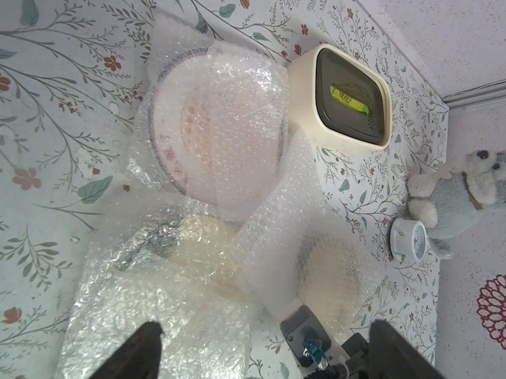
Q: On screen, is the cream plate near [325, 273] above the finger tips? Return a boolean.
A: True
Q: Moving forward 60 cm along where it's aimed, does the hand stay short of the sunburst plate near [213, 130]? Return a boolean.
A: False
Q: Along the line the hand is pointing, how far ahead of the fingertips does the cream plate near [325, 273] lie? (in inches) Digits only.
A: 10
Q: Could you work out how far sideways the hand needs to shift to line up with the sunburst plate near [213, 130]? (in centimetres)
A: left by 7
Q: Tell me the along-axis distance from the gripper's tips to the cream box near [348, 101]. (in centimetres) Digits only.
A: 36
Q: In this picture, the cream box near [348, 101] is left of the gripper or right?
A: right
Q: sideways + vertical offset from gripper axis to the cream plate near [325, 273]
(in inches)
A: right by 3 / down by 9
